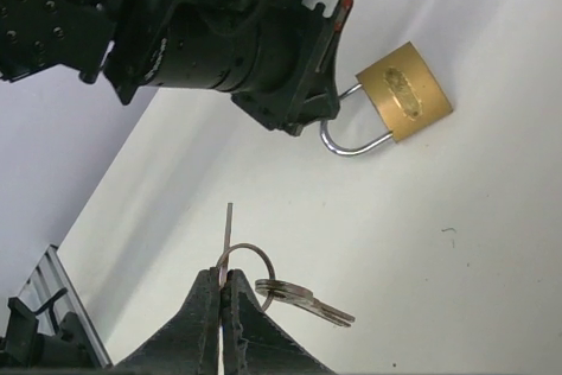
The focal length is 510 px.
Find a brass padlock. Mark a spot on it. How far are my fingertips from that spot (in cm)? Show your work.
Where the fingertips would meet: pixel (221, 279), depth ≈ 15.0 cm
Brass padlock: pixel (398, 83), depth ≈ 41.0 cm
Ahead = object depth - fingertip depth = 41.0 - 15.0 = 26.0 cm
Right of the fingertips ≈ 13.9 cm
Down from the fingertips ≈ -12.7 cm
Total distance = sqrt(ahead^2 + right^2 + down^2) = sqrt(26.0^2 + 13.9^2 + (-12.7)^2) = 32.1 cm
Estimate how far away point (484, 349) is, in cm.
31.7
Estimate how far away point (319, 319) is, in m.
0.42
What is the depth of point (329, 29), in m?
0.32
